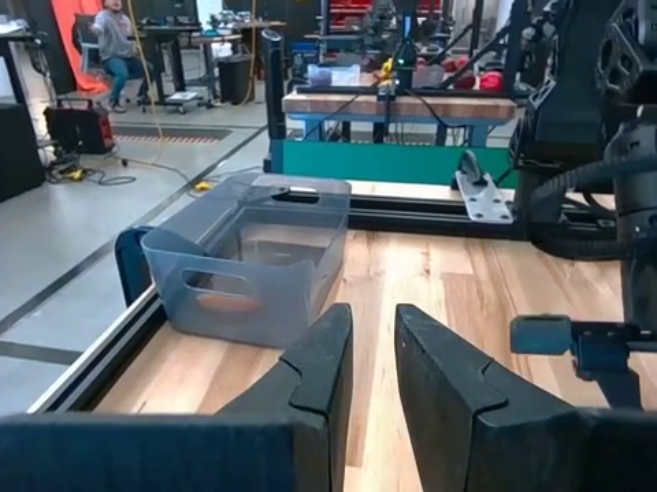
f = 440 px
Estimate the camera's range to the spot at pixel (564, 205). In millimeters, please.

545 millimeters.

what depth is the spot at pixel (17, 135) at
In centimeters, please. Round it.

315 centimeters.

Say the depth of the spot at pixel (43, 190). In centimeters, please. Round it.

324 centimeters.

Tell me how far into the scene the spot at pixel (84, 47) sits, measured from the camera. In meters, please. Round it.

4.40 meters.

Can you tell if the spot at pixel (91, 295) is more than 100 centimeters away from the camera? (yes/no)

Yes.

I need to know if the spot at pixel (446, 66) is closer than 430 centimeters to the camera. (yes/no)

Yes.

